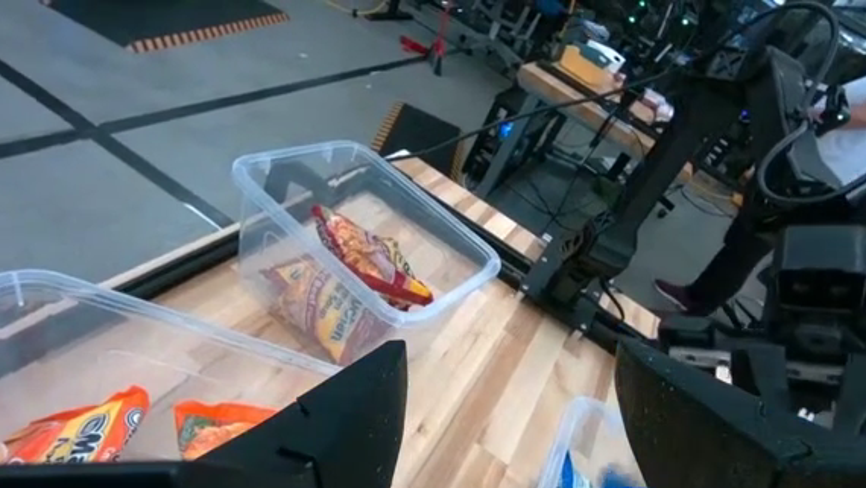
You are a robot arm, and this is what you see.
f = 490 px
Give the two-axis move, ignoring depth, that centers the gripper on the red-orange packet at (82, 435). In centimeters, please.
Answer: The end effector points straight at the red-orange packet at (82, 435) after shifting 26.0 centimetres to the left and 14.9 centimetres down.
How far does the hand have to reach forward to get level with the red-orange packet at (82, 435)? In centimeters, please.
Answer: Ignoring sideways offset, the red-orange packet at (82, 435) is ahead of the fingertips along the approach axis by 16.5 centimetres.
